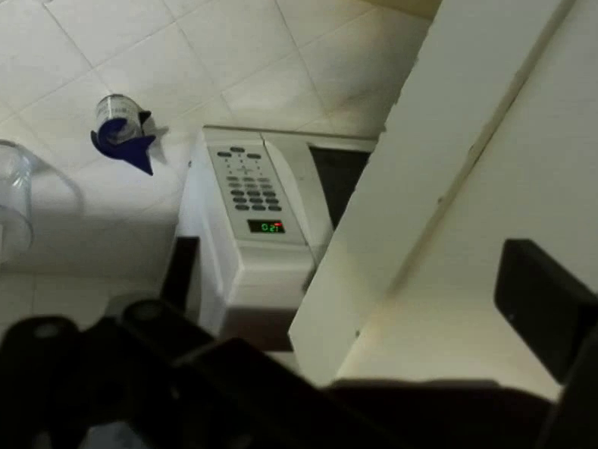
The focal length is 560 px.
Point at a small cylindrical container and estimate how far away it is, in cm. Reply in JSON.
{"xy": [120, 110], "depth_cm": 63.6}
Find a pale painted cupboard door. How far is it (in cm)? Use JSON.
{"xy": [419, 176], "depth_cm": 30.9}
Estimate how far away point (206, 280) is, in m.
0.64
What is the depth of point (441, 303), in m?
0.30
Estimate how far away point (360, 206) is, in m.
0.37
